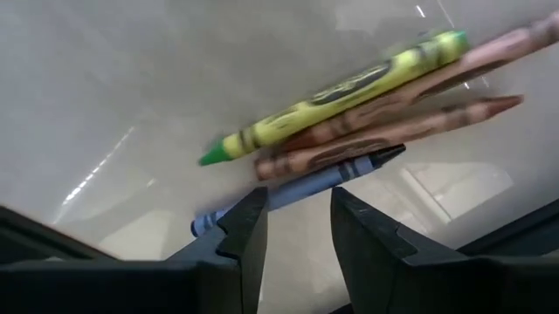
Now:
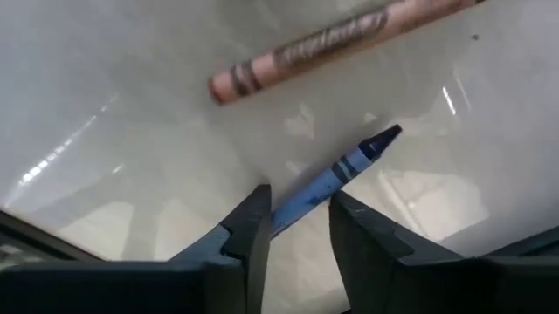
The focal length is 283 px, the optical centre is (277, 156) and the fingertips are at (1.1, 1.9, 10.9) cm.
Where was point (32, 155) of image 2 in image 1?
[74, 178]
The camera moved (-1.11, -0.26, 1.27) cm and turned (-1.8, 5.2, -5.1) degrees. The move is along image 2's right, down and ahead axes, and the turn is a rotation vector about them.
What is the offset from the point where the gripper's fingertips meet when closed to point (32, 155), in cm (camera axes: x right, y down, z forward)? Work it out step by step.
Same point in image 1: (74, 178)
Lens distortion: small
With the camera's turn undone = (74, 178) rotated by (1.8, -5.2, 5.1) degrees = (32, 150)
Shift in y = 150 - 155 = -5 px, too small to triangulate
Depth: about 9.7 cm
Right of the camera: about -8.5 cm
Down from the camera: about 0.0 cm
Offset = (right, down, depth) - fingertips = (-8.5, 0.0, 9.7) - (1.1, 1.9, 10.9) = (-9.6, -1.9, -1.2) cm
Between the fingers? no
